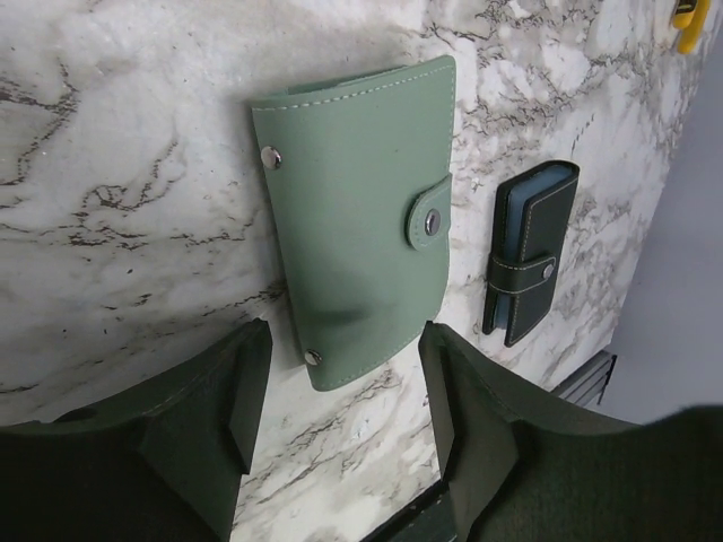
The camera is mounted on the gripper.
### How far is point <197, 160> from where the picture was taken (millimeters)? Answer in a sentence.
The camera sees point <197, 160> at a depth of 119 millimeters.

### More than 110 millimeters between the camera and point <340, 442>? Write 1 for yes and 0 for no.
1

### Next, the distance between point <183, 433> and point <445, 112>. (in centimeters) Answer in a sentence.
The actual distance between point <183, 433> and point <445, 112> is close to 13 centimeters.

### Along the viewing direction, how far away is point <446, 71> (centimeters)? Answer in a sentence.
The distance between the lens and point <446, 71> is 15 centimeters.

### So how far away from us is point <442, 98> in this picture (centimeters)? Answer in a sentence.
Point <442, 98> has a depth from the camera of 15 centimeters.

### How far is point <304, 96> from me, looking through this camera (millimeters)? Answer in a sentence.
The distance from the camera to point <304, 96> is 114 millimeters.

